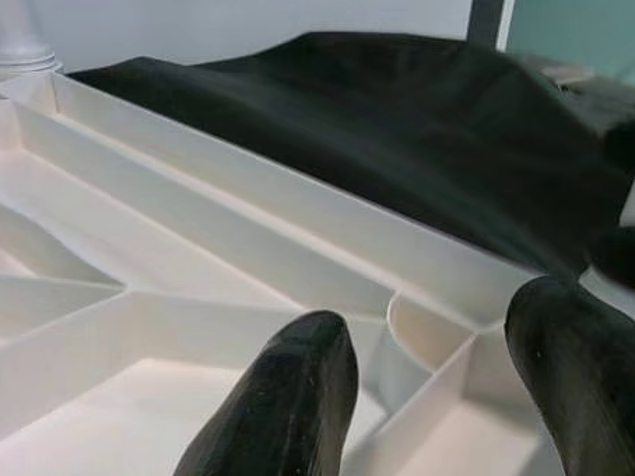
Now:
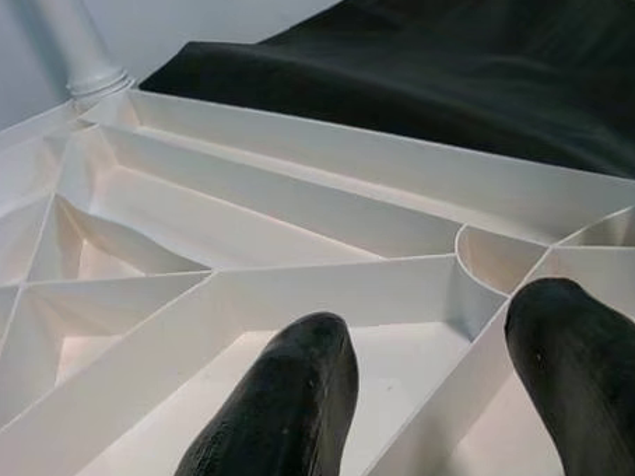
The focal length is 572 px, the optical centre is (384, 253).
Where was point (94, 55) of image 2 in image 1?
[22, 26]
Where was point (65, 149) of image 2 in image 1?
out of view
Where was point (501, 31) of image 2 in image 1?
[442, 113]
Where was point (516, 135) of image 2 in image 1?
[447, 214]
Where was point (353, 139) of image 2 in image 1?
[292, 182]
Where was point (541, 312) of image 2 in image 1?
on the gripper
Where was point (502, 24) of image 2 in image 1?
[444, 107]
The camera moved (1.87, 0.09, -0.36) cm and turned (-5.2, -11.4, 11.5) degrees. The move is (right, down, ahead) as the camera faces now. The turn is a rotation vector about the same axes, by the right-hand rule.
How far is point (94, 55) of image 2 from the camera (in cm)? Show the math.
Match in image 1: (22, 26)
Lens distortion: small
Without the rotation = (22, 26) rotated by (5.2, 11.4, -11.5) degrees = (117, 53)
Disparity in x = 117 − 94 = 23 px
Pixels from centre = 117 − 384 = -267 px
Depth = (focal length × move right − pixels from centre × move ahead) ÷ disparity = (572 × 1.87 − (-267) × (-0.36)) ÷ 23 = (1069.64 − 96.12) ÷ 23 = 973.52 ÷ 23 = 42.3 cm
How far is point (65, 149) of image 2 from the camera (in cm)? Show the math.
Match in image 1: out of view, so can't triangulate
Depth by eye ≈ 37.6 cm
